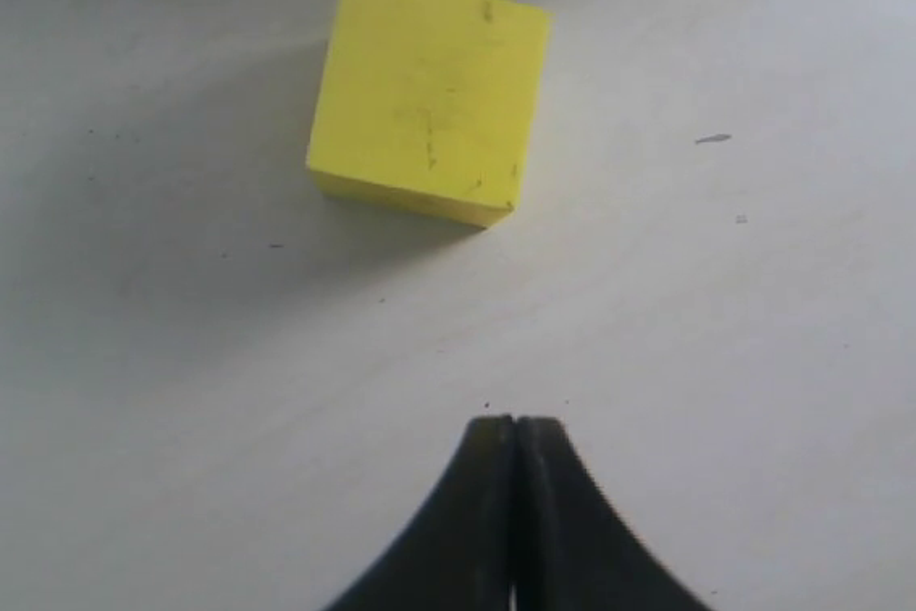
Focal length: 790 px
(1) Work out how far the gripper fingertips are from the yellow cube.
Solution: 0.143 meters
